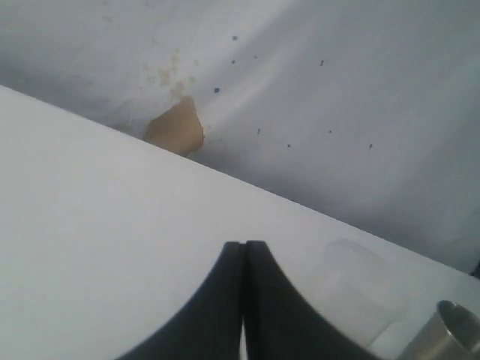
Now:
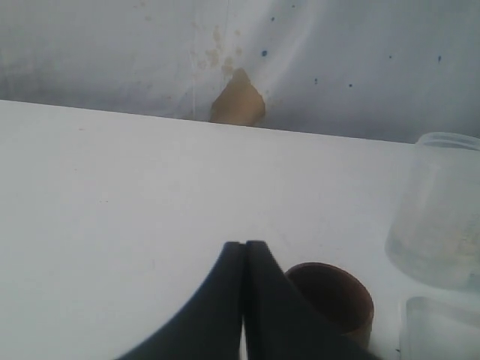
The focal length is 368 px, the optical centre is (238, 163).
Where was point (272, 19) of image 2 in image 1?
[233, 61]
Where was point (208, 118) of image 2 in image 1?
[143, 134]
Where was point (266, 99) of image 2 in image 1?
[207, 133]
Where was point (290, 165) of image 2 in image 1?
[209, 212]
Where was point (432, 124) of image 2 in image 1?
[349, 200]
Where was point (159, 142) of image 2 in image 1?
[80, 150]
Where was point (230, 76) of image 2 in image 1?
[177, 101]
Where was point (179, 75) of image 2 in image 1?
[124, 83]
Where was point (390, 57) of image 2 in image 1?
[330, 131]
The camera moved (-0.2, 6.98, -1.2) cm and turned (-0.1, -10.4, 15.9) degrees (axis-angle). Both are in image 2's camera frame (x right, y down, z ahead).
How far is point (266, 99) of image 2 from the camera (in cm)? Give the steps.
Match in image 1: (207, 133)
Lens distortion: small
With the camera's turn undone = (207, 133) rotated by (0.1, 10.4, -15.9) degrees = (266, 133)
Shift in y = 133 - 99 = 34 px
Pixels from centre = 133 - 163 = -30 px
Depth = (focal length × move down - pixels from centre × move ahead) / shift = (368 × 6.98 - (-30) × (-1.2)) / 34 = (2568.64 - 36) / 34 = 2532.64 / 34 = 74.5 cm
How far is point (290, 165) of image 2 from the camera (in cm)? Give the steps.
Match in image 1: (209, 212)
Lens distortion: small
With the camera's turn undone = (209, 212) rotated by (0.1, 10.4, -15.9) degrees = (290, 208)
Shift in y = 208 - 165 = 43 px
Pixels from centre = 208 - 163 = 45 px
Depth = (focal length × move down - pixels from centre × move ahead) / shift = (368 × 6.98 - 45 × (-1.2)) / 43 = (2568.64 - (-54)) / 43 = 2622.64 / 43 = 61.0 cm
